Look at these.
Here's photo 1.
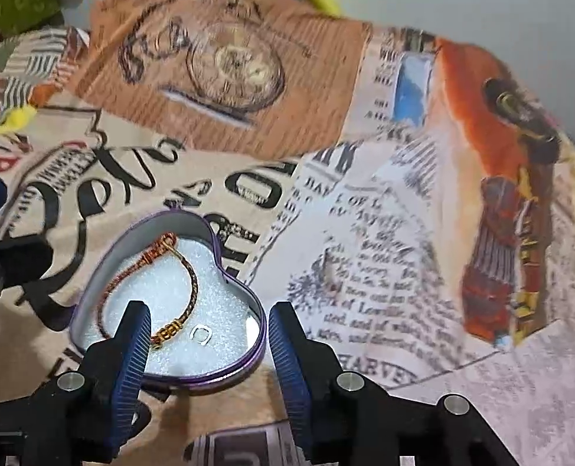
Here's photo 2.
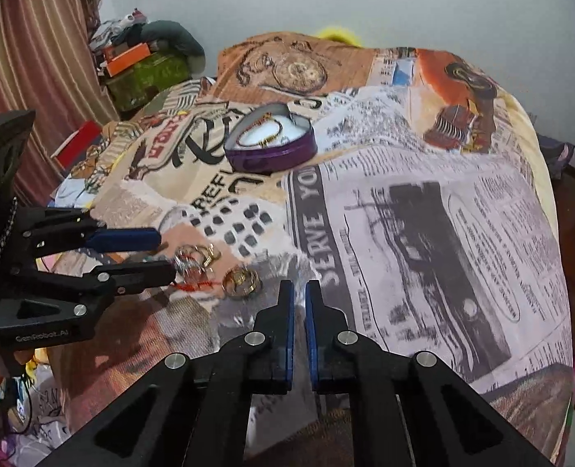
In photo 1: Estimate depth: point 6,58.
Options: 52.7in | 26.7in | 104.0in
26.7in
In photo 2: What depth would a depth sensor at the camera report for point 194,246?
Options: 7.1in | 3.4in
7.1in
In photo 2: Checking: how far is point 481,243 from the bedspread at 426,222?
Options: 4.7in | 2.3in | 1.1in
2.3in
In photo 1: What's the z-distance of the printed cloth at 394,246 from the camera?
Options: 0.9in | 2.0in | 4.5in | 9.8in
9.8in
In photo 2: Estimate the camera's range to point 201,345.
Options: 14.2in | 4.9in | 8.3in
4.9in
